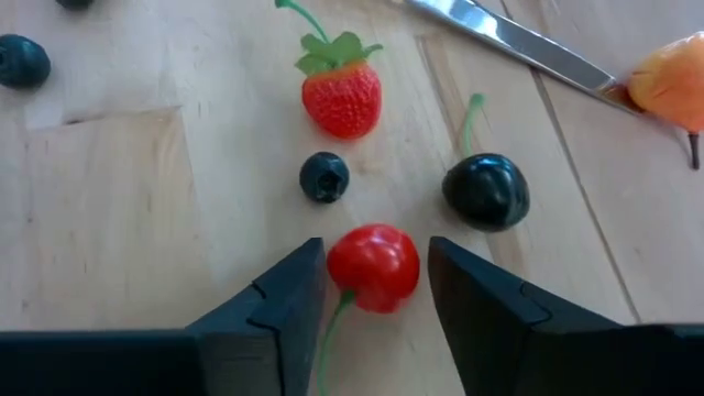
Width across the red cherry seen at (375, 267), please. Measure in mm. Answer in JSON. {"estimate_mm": 25}
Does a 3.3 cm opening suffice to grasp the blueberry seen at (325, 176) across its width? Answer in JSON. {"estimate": true}
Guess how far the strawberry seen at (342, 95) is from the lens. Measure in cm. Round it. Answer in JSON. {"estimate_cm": 11}
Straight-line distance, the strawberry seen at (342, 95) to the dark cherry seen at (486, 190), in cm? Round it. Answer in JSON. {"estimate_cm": 5}
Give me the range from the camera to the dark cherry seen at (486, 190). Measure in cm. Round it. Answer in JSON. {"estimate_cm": 10}
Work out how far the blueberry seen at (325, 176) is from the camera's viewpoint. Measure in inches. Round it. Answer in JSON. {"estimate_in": 4}
